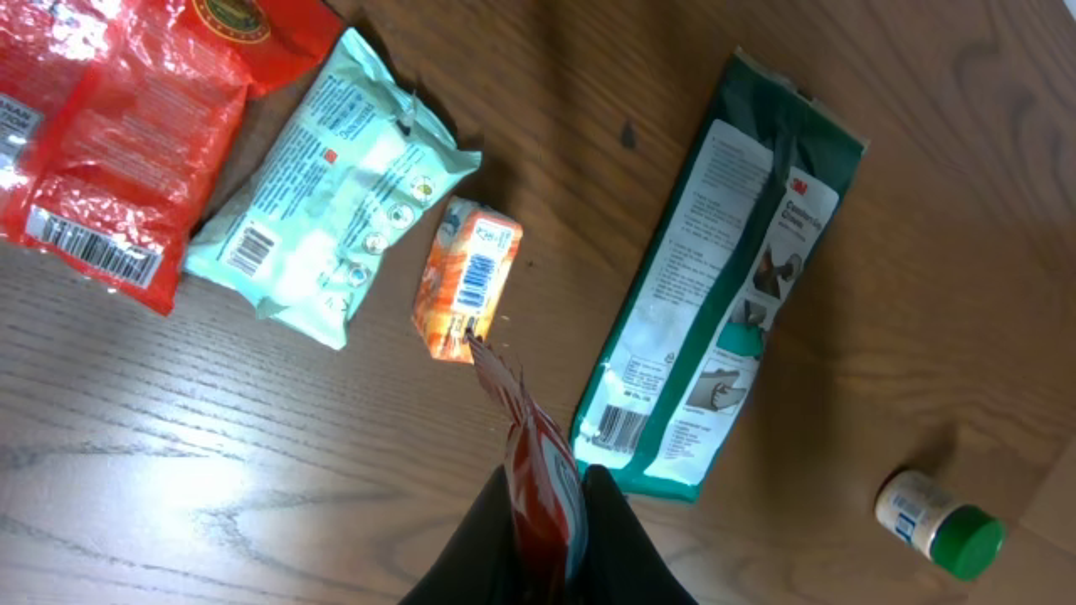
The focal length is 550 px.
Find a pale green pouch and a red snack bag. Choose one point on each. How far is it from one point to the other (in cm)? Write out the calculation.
Pale green pouch: at (363, 165), depth ≈ 25.0 cm
Red snack bag: at (540, 462), depth ≈ 8.2 cm
Difference in the image plane ≈ 11.9 cm
Depth difference = 25.0 - 8.2 = 16.8 cm
Distance = √(difference in the image plane² + depth difference²) = √(11.9² + 16.8²) = 20.6 cm
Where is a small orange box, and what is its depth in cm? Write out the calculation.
Position in the image: (476, 242)
Opposite edges: (435, 356), (489, 209)
Size in pixels = √((489 - 435)² + (356 - 209)²) = 157 px
True size ≈ 7.5 cm
Depth = focal length × true size / size in pixels = 550 × 7.5 / 157 = 26.3 cm
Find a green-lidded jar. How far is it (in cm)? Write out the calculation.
Position in the image: (944, 526)
Opposite edges: (921, 552), (954, 497)
Size in pixels = √((954 - 921)² + (552 - 497)²) = 64 px
True size ≈ 6.2 cm
Depth = focal length × true size / size in pixels = 550 × 6.2 / 64 = 53.3 cm
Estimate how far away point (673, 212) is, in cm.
34.6
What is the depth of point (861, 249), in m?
0.431
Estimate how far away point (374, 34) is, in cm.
25.6
